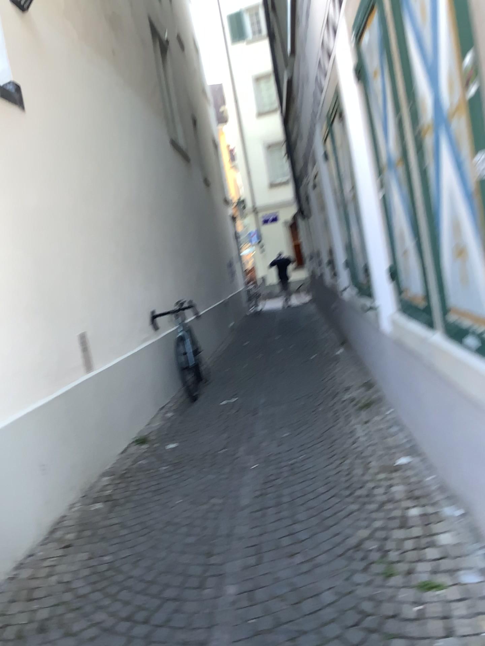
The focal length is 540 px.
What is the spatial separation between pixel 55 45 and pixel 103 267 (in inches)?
69.5

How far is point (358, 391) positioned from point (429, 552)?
268 cm

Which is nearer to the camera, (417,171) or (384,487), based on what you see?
(417,171)

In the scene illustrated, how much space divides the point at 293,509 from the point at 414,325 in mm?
1103

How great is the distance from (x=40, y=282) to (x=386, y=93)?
227 cm

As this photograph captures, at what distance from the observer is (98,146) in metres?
4.82

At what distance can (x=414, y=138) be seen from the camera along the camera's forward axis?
201cm

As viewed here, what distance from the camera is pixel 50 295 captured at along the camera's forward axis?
136 inches

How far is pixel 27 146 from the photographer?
136 inches

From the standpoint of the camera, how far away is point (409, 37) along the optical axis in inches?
71.6

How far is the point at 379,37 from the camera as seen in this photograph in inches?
88.9

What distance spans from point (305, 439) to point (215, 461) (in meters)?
0.66

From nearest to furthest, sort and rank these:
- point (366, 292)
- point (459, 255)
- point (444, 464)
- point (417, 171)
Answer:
point (459, 255), point (417, 171), point (444, 464), point (366, 292)

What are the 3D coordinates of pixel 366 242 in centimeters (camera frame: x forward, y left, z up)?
(359, -84, 49)

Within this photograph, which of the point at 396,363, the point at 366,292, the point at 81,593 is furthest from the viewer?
the point at 366,292

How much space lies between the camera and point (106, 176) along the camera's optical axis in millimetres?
4906

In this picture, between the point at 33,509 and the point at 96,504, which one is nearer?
the point at 33,509

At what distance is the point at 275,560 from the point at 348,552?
0.31m

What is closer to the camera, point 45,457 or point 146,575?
point 146,575

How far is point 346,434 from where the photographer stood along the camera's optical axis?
3.69 metres

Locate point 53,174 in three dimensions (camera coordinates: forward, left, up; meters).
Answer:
(3.79, 1.33, 1.00)

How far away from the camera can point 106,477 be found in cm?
355

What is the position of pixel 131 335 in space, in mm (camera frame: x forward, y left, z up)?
(4992, 1022, -183)
